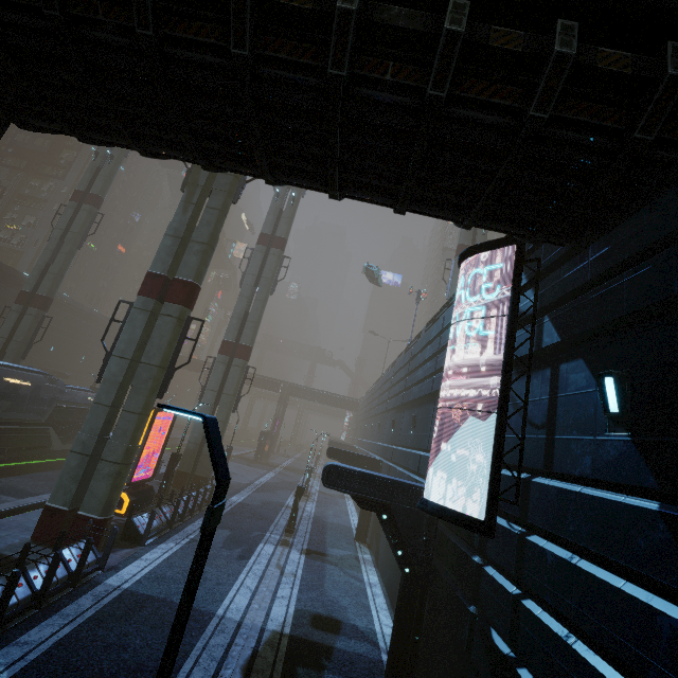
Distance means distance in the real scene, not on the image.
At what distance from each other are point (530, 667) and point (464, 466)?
4232 mm

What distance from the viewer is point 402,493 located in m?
10.1

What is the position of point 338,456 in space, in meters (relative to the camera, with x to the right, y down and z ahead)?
(-0.03, 7.51, 21.73)

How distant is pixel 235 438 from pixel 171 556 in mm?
68399

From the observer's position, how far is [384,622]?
39.1ft

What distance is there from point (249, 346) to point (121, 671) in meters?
18.3

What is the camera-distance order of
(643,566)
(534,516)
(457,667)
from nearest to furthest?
(643,566)
(534,516)
(457,667)

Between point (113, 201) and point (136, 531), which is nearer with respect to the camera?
point (136, 531)

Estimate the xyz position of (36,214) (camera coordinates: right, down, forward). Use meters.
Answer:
(-43.24, -17.80, 48.47)

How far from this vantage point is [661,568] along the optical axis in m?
3.53

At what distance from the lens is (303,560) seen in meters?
15.5

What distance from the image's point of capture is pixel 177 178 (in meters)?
59.6

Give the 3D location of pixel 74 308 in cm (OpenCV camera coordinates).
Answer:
(-3431, -392, 4400)

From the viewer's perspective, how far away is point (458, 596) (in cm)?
766

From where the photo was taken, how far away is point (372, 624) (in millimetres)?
11586

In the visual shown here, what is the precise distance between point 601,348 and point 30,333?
3230 centimetres

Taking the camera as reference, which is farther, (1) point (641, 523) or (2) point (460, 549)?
(2) point (460, 549)

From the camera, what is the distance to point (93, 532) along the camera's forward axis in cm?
1091

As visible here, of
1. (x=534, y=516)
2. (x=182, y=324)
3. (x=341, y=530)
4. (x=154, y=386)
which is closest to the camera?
(x=534, y=516)

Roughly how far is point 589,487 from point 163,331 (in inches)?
537

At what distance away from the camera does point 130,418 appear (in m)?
12.4

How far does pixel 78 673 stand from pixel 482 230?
30605 mm

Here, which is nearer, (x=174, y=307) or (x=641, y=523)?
(x=641, y=523)
